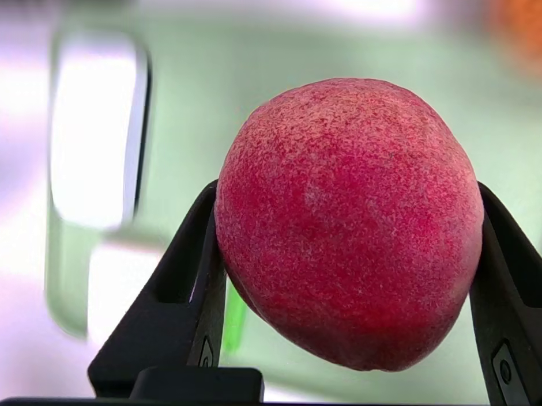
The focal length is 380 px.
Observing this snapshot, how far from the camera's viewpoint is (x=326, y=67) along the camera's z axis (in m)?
0.28

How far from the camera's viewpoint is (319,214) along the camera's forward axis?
0.09 metres

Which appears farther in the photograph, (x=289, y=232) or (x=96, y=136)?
(x=96, y=136)

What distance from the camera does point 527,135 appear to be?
0.25 metres

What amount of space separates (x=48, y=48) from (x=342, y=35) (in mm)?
257

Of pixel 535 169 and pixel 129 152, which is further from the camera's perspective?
pixel 129 152

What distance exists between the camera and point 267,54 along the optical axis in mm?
295

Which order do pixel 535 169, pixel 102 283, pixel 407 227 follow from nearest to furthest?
pixel 407 227, pixel 535 169, pixel 102 283

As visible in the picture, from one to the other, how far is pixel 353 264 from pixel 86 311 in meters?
0.32

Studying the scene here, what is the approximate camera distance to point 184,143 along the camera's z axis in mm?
314

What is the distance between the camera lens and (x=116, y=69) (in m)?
0.33

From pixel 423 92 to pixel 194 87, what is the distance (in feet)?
0.59

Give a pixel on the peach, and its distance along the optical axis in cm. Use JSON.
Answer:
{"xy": [349, 223], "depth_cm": 8.3}

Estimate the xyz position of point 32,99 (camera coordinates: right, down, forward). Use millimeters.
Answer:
(-210, -91, 355)

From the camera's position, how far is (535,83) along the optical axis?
24.6 centimetres

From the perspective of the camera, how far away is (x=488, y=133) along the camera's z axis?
0.833ft

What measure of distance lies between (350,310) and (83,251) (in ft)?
1.02

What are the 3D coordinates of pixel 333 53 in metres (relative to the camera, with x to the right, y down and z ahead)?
(0.048, -0.113, 0.281)
